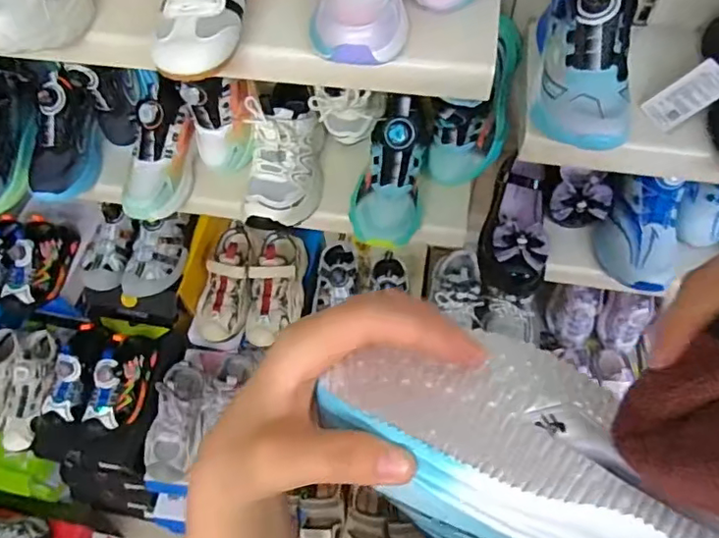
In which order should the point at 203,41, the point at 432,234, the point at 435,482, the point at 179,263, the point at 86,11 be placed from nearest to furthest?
the point at 435,482 < the point at 203,41 < the point at 86,11 < the point at 432,234 < the point at 179,263

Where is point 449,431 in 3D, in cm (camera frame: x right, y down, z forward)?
(3.3, 5.9, 21.1)

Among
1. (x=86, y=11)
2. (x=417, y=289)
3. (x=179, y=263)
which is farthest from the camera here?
(x=417, y=289)

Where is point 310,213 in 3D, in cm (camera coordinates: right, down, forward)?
(-6.7, -7.7, 76.5)

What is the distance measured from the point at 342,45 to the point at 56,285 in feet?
2.601

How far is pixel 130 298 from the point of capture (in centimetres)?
101.8

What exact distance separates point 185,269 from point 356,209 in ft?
1.506

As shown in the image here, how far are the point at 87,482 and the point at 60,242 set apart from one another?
19.65 inches

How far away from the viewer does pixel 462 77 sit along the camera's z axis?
1.771 ft

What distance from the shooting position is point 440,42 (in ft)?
1.793

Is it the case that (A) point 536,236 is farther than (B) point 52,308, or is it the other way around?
(B) point 52,308

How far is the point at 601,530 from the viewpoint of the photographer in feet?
0.660

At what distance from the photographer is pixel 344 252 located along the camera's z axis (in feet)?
3.580

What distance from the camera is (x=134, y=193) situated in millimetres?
768

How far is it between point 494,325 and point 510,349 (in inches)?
30.62

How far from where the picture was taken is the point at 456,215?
77.3cm

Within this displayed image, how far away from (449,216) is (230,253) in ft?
1.528

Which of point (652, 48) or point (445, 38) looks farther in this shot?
point (652, 48)

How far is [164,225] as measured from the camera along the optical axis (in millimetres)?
1029

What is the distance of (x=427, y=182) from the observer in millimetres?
777

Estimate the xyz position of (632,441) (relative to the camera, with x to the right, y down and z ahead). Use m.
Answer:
(0.101, 0.063, 0.213)

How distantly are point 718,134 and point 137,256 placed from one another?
88.4 cm
